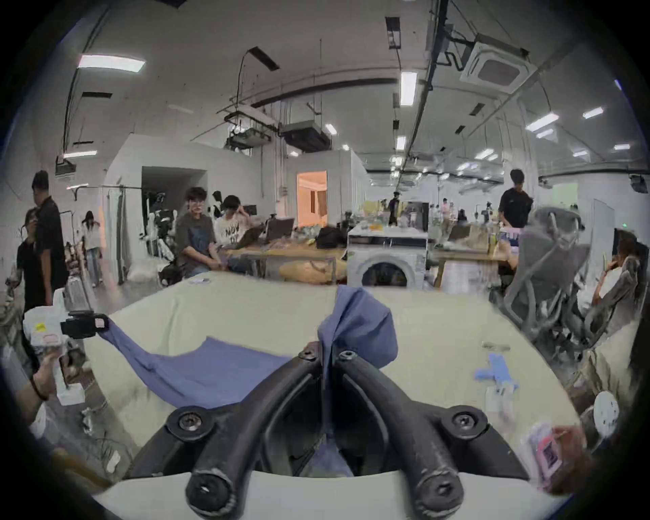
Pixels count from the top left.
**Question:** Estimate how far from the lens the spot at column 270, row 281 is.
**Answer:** around 48.7 inches

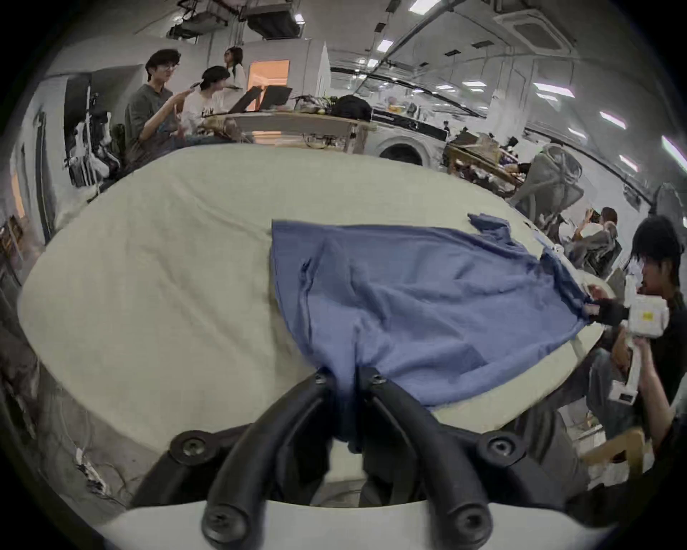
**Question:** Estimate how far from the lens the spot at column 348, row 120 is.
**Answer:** around 39.1 inches

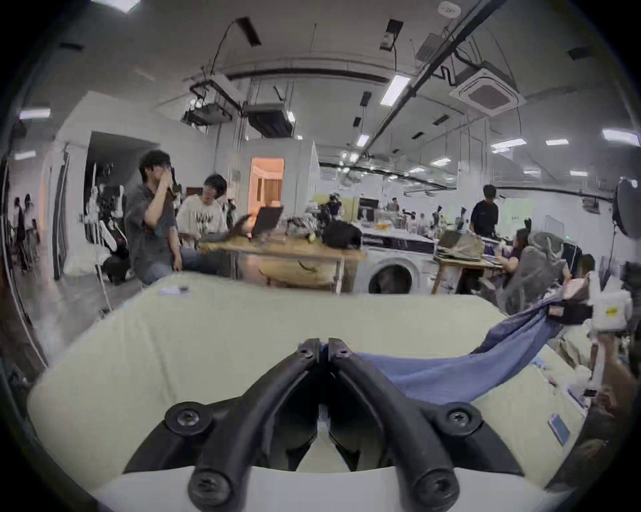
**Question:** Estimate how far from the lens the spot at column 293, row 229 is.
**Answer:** around 51.1 inches

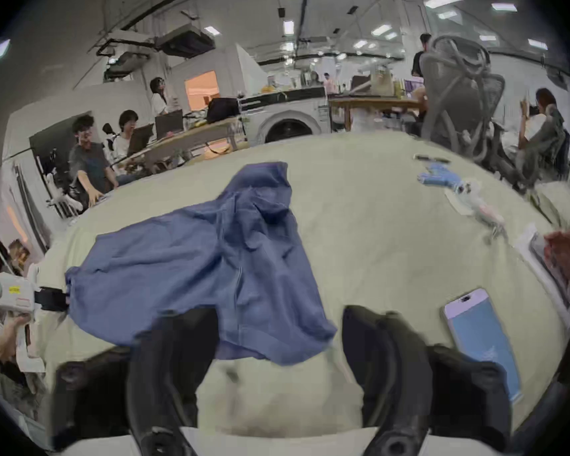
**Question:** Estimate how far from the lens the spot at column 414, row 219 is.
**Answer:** around 9.7 inches

